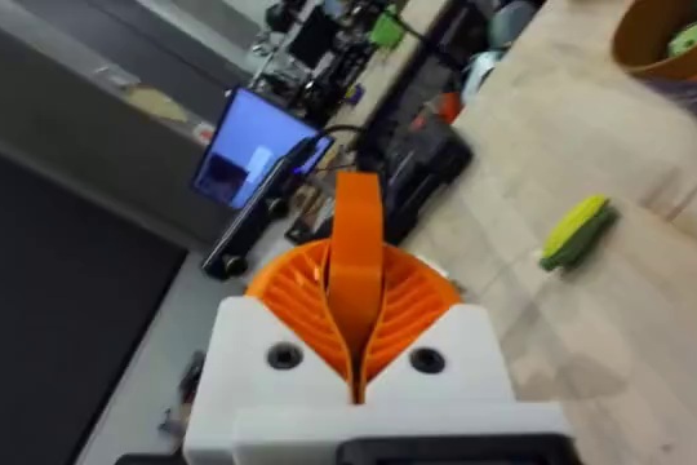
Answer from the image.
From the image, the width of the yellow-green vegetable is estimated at 4cm.
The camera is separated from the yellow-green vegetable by 46cm.
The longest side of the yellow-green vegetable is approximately 9cm.
